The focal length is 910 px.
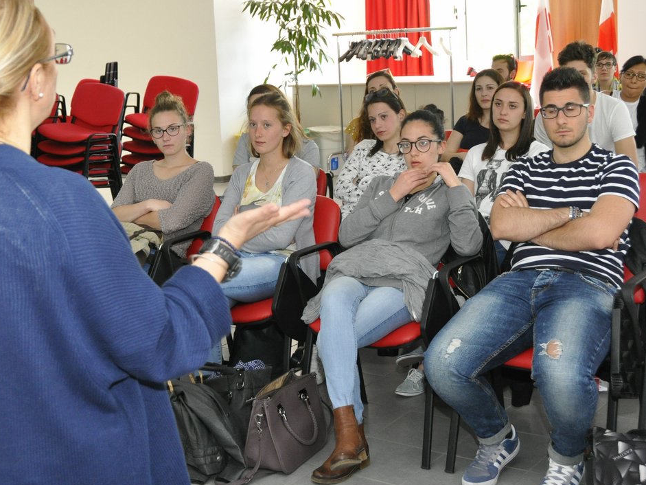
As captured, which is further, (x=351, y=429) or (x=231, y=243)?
(x=351, y=429)

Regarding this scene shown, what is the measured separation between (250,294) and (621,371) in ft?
4.77

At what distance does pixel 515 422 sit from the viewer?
3.53 meters

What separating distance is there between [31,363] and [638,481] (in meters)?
1.85

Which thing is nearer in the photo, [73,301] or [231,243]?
[73,301]

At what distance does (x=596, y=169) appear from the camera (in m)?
3.20

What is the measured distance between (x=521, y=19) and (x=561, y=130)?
9432 millimetres

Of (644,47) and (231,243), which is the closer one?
(231,243)

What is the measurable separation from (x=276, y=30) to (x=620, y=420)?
8288mm

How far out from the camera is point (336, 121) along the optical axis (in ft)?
35.5

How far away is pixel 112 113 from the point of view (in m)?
8.34

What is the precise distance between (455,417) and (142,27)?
868 centimetres

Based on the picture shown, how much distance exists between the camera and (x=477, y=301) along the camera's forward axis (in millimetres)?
3128

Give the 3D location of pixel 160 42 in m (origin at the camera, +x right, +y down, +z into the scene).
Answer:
(-1.92, -2.37, 10.66)

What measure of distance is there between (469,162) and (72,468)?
3156 millimetres

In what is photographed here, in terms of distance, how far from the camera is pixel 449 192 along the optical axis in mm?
3490

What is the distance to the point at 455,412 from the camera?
10.3ft

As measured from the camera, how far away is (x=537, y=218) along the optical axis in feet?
10.3

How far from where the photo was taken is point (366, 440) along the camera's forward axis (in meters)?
3.41

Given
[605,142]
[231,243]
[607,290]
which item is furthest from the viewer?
[605,142]

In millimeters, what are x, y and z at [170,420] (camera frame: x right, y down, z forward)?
(-249, 291, 1489)

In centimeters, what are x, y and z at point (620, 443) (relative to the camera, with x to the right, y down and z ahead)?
(82, 55, 256)

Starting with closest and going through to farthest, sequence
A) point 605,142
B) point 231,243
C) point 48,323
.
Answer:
1. point 48,323
2. point 231,243
3. point 605,142
